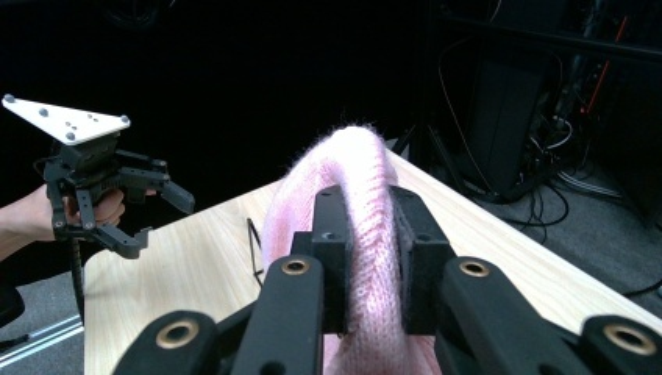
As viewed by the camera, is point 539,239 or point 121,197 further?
point 539,239

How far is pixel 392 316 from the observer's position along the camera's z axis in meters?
0.080

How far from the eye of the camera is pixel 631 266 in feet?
4.210

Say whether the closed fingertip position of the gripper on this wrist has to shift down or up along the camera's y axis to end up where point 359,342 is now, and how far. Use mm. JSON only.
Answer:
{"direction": "down", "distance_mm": 30}

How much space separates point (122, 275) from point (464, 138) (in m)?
1.469

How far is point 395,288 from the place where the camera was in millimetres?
83

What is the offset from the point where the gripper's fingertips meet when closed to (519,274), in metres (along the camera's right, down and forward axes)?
(0.249, 0.112, 0.348)

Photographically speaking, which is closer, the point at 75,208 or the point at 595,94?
the point at 75,208

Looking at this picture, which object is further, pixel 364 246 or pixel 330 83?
pixel 330 83

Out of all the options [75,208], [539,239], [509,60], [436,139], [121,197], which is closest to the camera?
[75,208]

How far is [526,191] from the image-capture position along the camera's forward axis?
5.172ft

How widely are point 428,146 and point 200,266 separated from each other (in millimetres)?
1405

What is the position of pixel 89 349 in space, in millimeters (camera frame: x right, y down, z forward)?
(-303, 204, 425)

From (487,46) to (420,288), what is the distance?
1.467m

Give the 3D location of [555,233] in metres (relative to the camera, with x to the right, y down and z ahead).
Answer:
(0.963, 0.198, 1.446)

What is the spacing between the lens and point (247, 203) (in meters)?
0.636

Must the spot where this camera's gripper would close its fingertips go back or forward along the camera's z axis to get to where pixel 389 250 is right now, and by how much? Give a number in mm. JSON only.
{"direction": "back", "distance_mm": 27}

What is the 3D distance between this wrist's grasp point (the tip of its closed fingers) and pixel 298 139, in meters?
1.306

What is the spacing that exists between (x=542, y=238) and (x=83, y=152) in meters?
1.610

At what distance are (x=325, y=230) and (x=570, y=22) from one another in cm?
149.4

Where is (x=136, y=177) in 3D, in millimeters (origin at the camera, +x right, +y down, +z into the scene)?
(-210, -11, 367)

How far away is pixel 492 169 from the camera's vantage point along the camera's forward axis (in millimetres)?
1539

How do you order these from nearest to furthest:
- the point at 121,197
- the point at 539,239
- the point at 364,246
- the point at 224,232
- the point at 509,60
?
the point at 364,246, the point at 121,197, the point at 224,232, the point at 509,60, the point at 539,239

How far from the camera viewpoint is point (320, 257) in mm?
76

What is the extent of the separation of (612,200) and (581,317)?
5.069 ft

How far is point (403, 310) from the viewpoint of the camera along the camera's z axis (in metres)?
0.082

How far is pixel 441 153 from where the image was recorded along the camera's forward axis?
1.644 m
